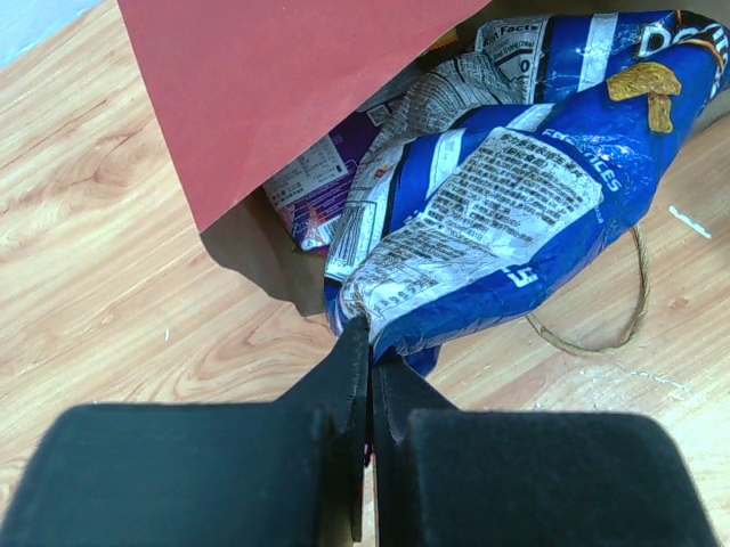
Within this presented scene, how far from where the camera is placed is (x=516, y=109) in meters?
0.18

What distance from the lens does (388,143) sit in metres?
0.21

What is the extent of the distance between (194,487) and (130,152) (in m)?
0.36

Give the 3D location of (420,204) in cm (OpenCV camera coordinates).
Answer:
(1.8, -2.7, 16.4)

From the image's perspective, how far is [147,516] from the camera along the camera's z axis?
0.097ft

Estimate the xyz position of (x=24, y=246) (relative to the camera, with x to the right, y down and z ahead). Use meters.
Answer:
(-0.259, -0.023, 0.328)

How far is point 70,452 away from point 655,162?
0.19 metres

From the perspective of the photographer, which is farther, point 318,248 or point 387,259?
point 318,248

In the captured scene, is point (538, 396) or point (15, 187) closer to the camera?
point (538, 396)

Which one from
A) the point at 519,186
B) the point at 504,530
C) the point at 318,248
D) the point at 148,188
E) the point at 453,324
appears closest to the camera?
the point at 504,530

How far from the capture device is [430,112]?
21.4 centimetres

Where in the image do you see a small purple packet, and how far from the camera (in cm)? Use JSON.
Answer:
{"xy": [325, 188], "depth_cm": 27.3}

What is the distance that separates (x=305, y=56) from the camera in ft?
0.43

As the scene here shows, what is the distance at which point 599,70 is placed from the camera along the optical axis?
20.8 cm

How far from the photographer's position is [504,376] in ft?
0.81

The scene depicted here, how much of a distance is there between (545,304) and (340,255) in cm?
13.7

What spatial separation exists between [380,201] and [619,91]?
101 mm

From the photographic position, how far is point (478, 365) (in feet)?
0.82
